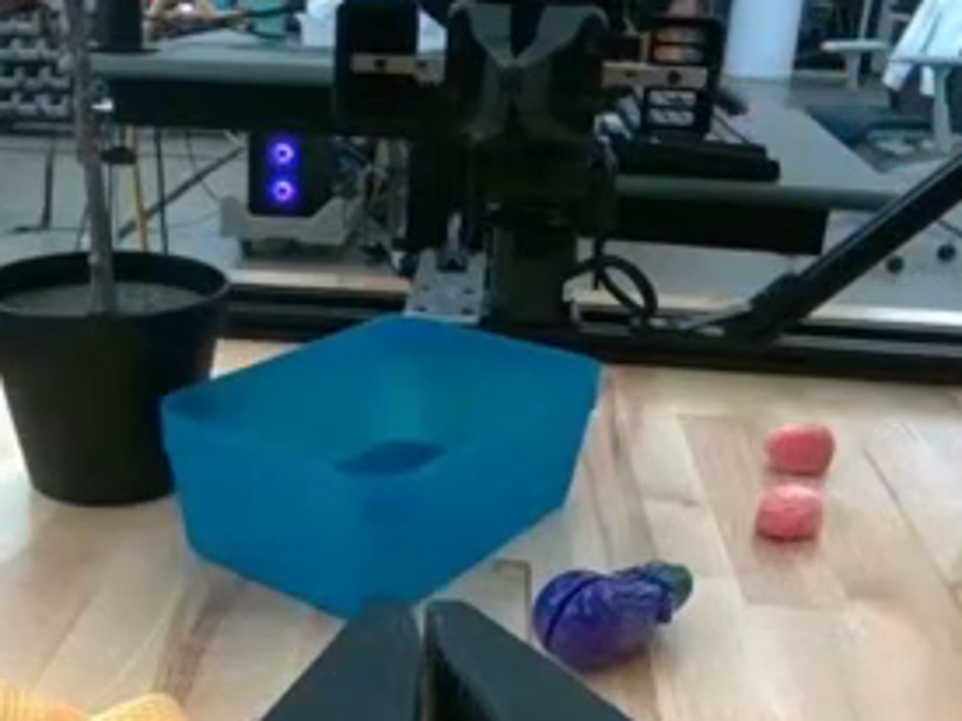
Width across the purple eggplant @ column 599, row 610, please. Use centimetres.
3.4 cm
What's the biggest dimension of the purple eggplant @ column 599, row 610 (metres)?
0.059 m
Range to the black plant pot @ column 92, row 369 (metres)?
0.535 m
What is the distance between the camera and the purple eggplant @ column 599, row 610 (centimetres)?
44.2 cm
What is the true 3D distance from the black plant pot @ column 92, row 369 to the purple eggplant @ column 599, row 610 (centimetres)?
25.6 cm
